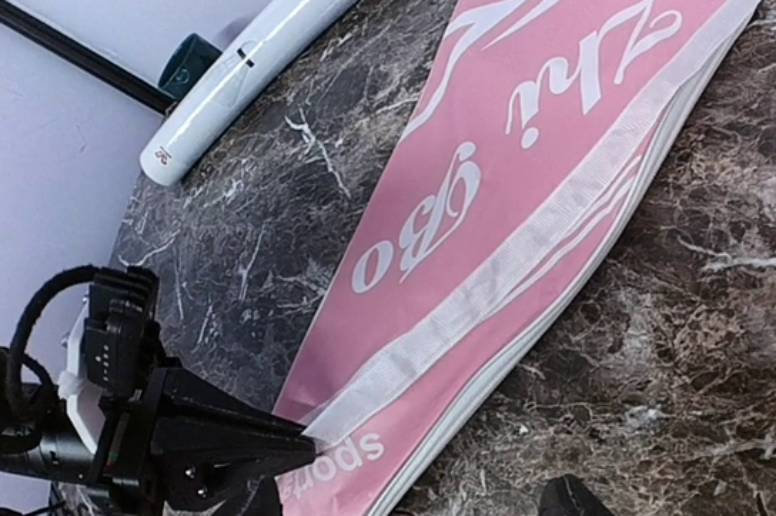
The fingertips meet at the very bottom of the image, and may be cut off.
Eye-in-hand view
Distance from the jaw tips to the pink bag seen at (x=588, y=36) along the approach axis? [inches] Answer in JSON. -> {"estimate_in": 8.2}
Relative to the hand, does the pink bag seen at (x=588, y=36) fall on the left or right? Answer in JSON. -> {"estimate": "right"}
